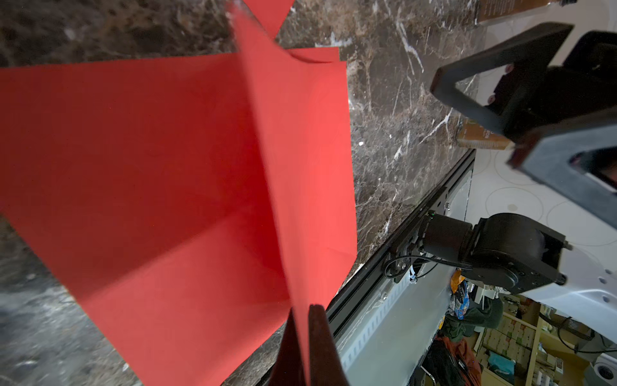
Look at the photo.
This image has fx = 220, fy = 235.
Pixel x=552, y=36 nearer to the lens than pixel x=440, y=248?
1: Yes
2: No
1: Yes
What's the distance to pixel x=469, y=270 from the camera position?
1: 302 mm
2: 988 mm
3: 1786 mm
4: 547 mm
1: 302 mm
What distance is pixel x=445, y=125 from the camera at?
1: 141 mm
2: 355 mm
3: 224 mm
2: 355 mm
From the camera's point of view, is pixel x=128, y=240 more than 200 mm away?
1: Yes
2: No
2: No
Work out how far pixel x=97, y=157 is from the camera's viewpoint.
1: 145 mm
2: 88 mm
2: 88 mm
